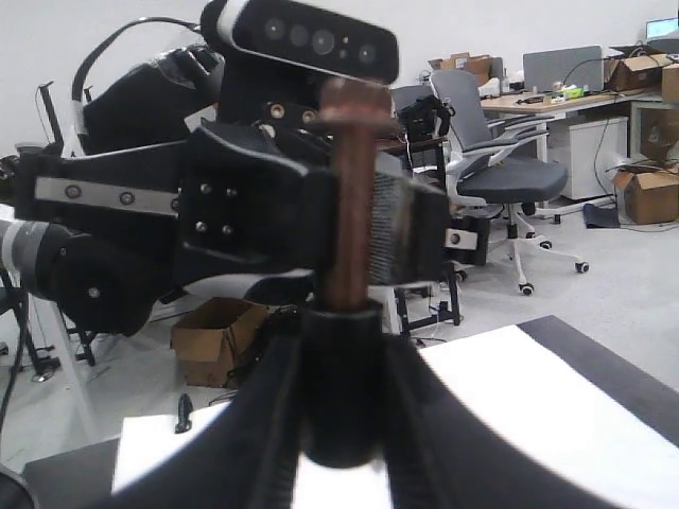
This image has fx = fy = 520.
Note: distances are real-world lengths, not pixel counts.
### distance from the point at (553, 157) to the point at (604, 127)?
~0.358 m.

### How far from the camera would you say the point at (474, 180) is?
~2.756 m.

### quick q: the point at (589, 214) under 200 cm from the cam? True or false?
False.

